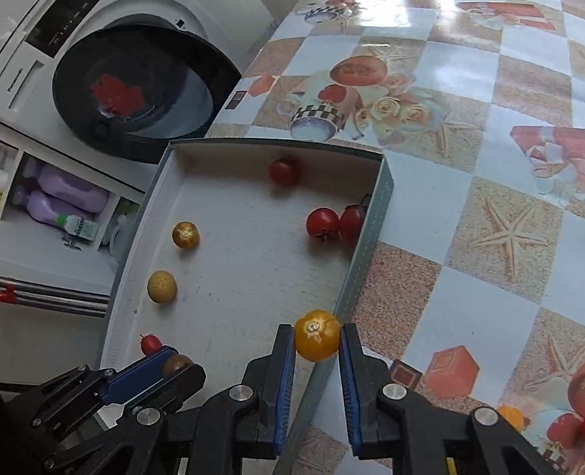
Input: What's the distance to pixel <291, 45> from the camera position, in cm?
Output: 29.1 centimeters.
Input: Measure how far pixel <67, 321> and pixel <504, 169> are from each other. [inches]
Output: 29.0 inches.
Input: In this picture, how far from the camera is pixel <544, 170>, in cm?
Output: 14.4 centimeters.
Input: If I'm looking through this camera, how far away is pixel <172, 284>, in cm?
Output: 23.8 centimeters.
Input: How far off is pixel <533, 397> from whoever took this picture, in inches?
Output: 4.5 inches.
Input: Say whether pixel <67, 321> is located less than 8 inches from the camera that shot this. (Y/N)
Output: N.
